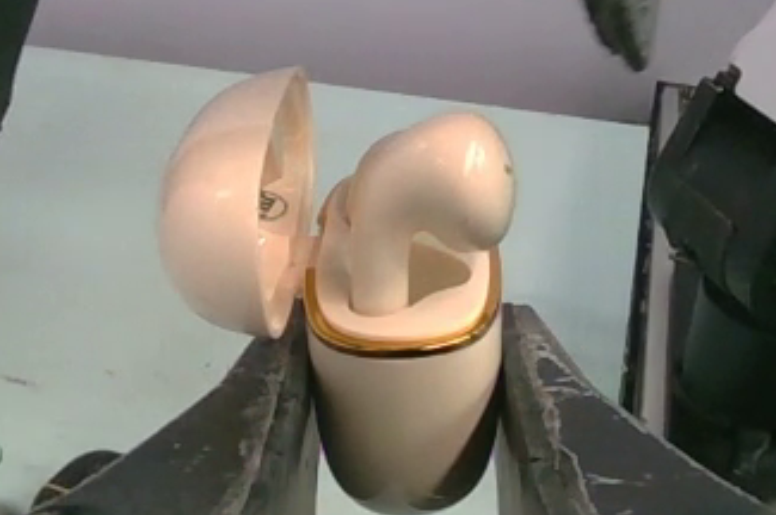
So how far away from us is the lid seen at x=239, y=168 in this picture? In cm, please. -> 11.0 centimeters from the camera.
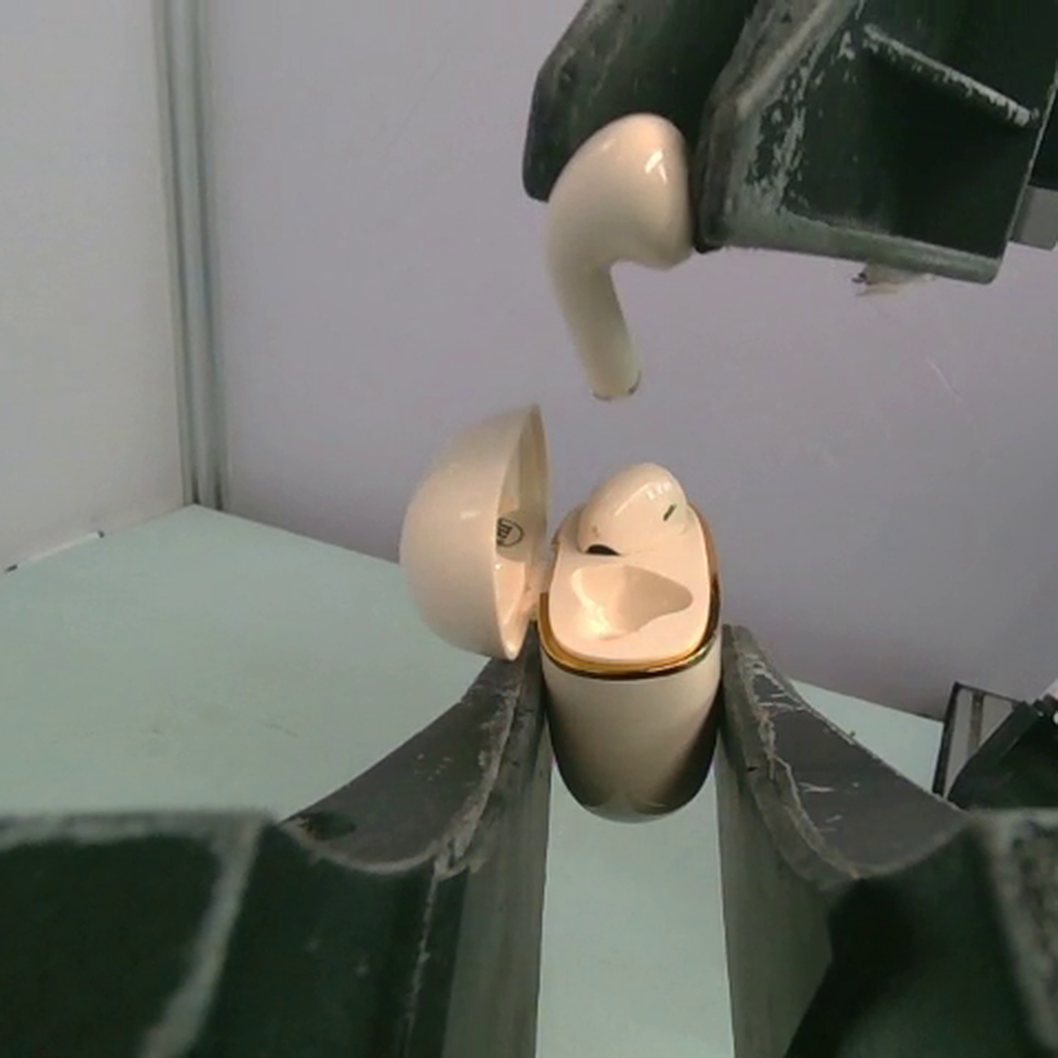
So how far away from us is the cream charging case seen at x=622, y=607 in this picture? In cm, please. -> 11.5 centimeters from the camera.
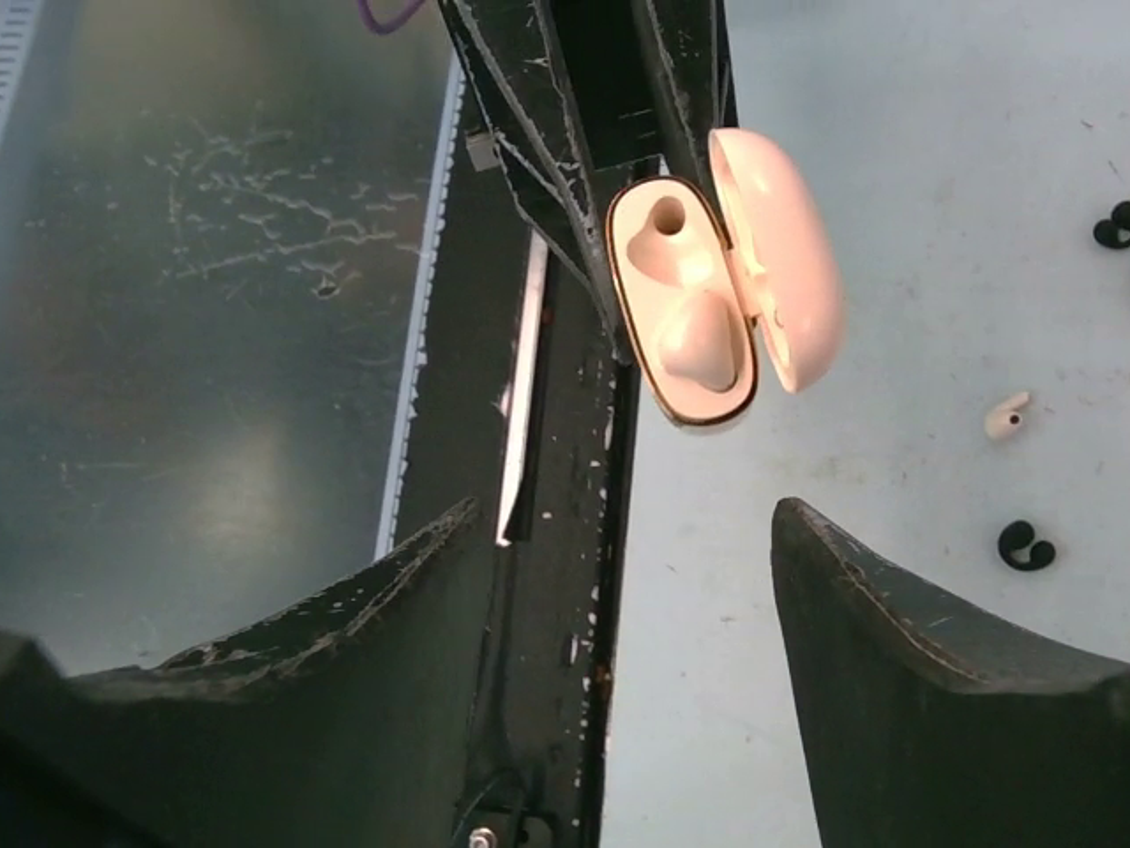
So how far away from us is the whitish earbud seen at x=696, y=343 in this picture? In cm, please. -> 14.4 centimeters from the camera.
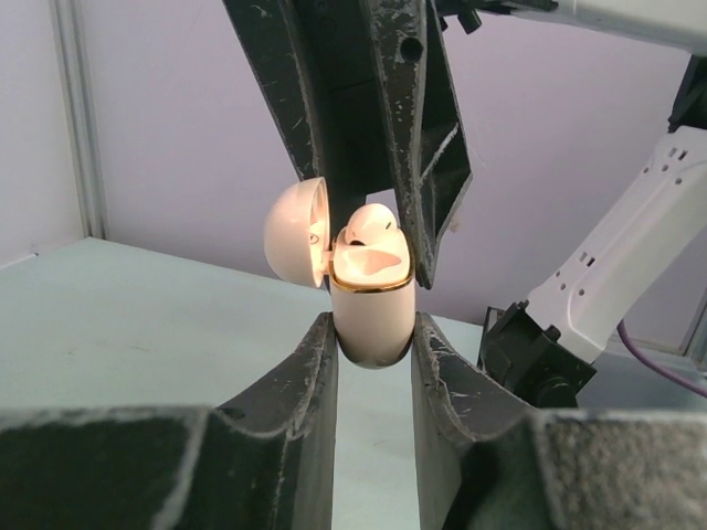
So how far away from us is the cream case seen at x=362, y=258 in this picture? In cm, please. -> 12.4 centimeters from the camera.
